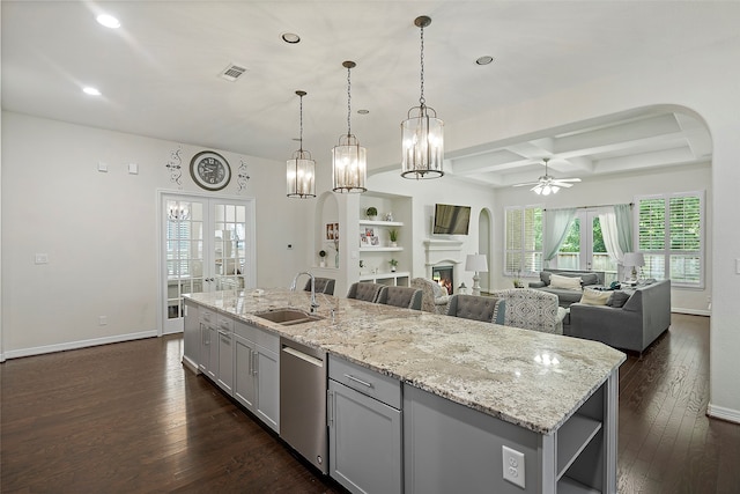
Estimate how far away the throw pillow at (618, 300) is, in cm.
448.2
